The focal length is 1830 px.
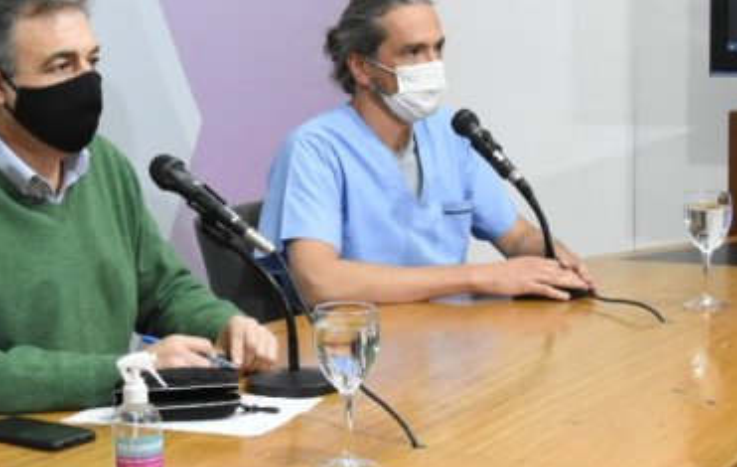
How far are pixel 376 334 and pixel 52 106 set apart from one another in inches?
33.5

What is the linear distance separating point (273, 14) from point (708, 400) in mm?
2624

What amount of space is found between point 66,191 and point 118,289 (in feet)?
0.61

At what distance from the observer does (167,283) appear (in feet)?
10.3

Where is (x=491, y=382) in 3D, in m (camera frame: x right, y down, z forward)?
(0.18, 0.22, 2.70)

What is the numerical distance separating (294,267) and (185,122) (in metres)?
1.26

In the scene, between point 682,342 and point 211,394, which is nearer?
point 211,394

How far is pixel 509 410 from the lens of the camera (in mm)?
2518

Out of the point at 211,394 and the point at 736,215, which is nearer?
the point at 211,394

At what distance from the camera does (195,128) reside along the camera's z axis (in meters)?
4.68

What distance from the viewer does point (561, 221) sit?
16.8 ft

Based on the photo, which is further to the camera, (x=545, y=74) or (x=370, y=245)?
(x=545, y=74)

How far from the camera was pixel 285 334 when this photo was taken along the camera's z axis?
3040 mm

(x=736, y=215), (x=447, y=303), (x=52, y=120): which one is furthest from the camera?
(x=736, y=215)

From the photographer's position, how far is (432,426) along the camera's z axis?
243 centimetres

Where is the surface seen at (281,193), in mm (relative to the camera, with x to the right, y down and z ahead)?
(-172, -78, 3591)

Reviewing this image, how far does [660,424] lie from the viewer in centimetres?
243

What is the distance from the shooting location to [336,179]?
3596 mm

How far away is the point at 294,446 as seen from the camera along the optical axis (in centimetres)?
232

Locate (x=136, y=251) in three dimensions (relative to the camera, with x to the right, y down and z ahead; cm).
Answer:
(-40, 3, 314)

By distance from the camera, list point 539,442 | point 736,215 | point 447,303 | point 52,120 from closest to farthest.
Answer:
point 539,442 < point 52,120 < point 447,303 < point 736,215

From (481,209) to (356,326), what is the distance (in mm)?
1716

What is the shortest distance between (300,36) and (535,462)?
2972mm
